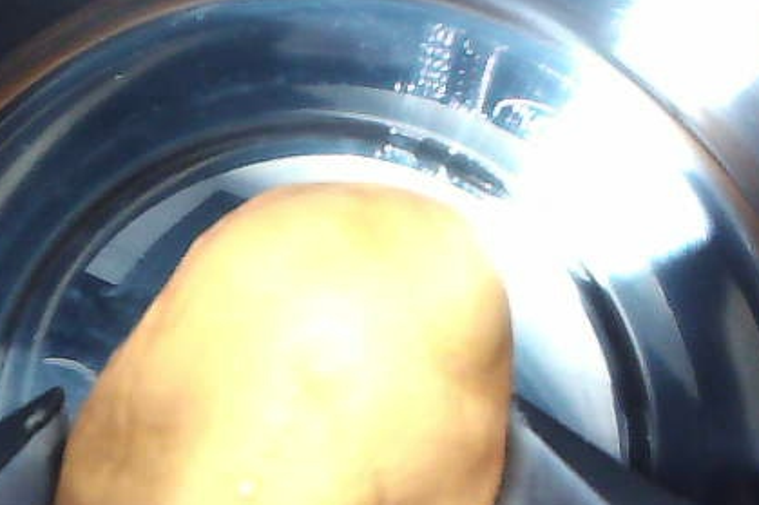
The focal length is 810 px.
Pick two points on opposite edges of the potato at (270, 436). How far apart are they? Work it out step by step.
True size ≈ 6.0 cm
Opposite edges: (69, 436), (506, 436)
Size in the image = 506 - 69 = 437 px
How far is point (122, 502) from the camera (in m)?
0.102
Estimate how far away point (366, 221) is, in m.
0.106
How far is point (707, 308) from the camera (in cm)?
14.3
